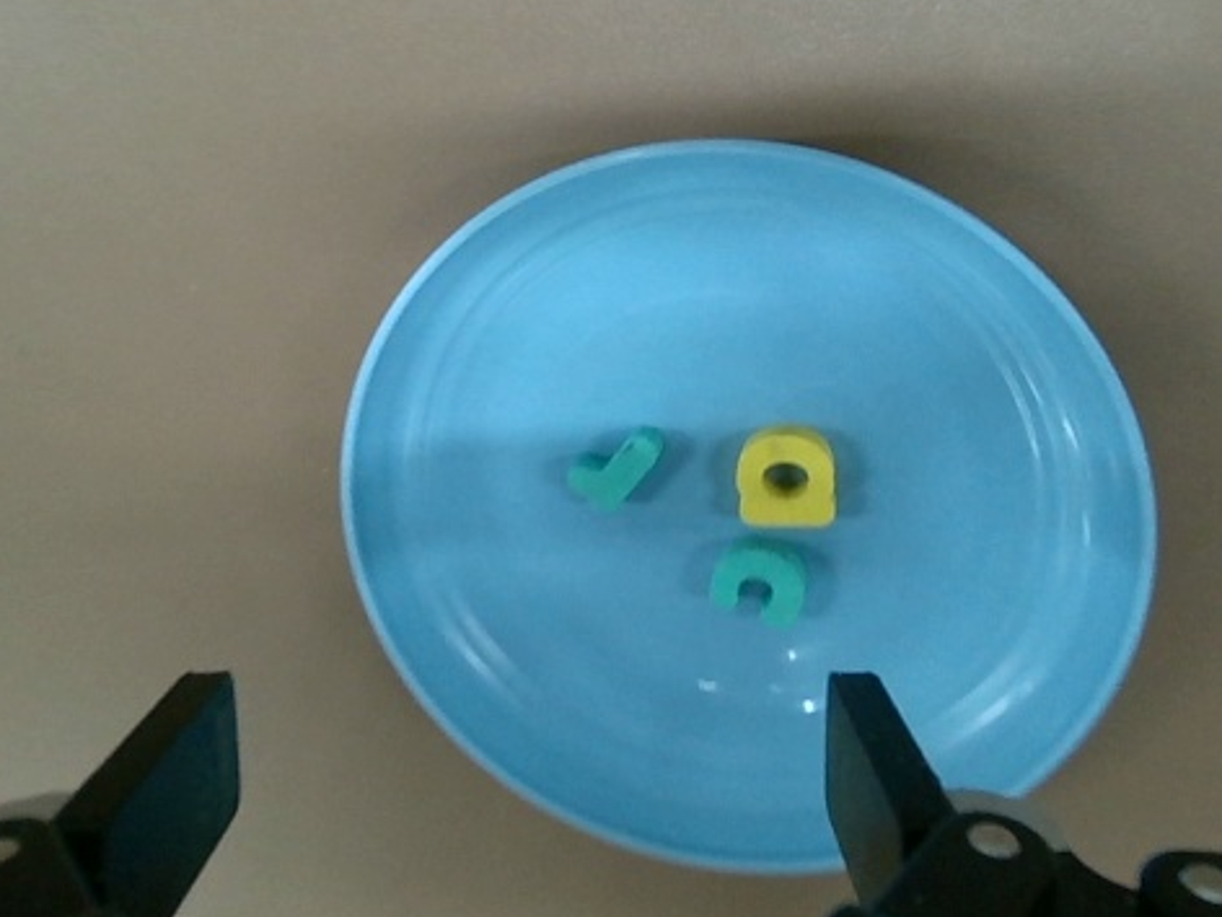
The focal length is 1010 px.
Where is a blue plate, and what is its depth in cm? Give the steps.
Position in the image: (537, 330)
Edge pixels: (384, 648), (1103, 354)
Apparent span = sqrt((1103 - 384)**2 + (648 - 354)**2) = 777 px
Real span ~ 19.2 cm
Depth = focal length * real span / apparent span = 1010 * 19.2 / 777 = 25.0 cm
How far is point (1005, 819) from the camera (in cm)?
10.5
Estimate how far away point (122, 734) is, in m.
0.336
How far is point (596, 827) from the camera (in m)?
0.272
